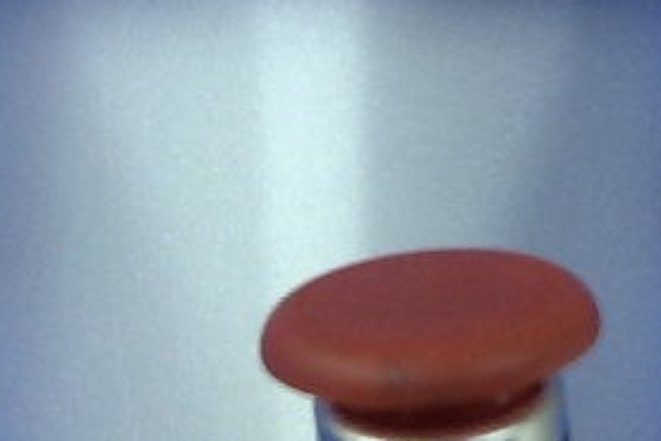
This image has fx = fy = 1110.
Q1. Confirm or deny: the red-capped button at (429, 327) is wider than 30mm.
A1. Yes

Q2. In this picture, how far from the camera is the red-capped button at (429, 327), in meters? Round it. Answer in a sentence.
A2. Relative to the camera, the red-capped button at (429, 327) sits at a depth of 0.14m.

